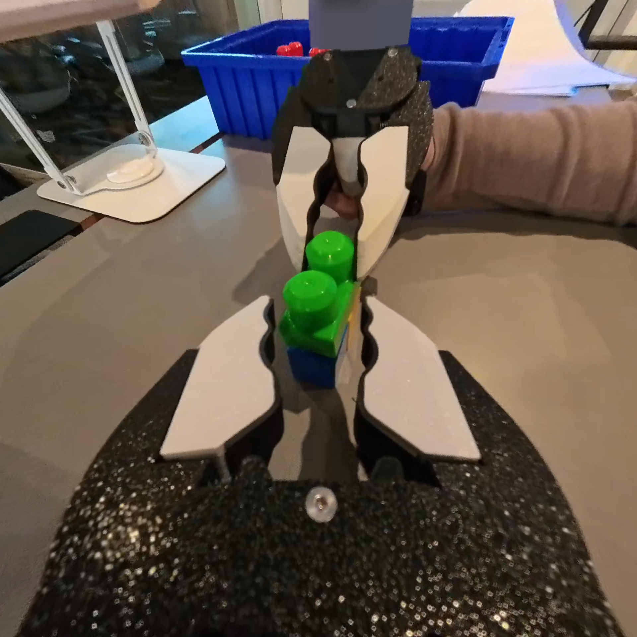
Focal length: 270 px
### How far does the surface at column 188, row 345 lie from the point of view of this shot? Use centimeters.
21.0

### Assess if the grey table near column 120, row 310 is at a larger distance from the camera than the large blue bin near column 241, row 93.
nope

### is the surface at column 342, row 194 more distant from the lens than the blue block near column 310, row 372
yep

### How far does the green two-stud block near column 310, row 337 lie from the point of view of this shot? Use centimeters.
13.4

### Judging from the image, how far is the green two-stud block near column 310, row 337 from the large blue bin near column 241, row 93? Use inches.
17.5

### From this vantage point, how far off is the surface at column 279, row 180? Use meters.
0.162

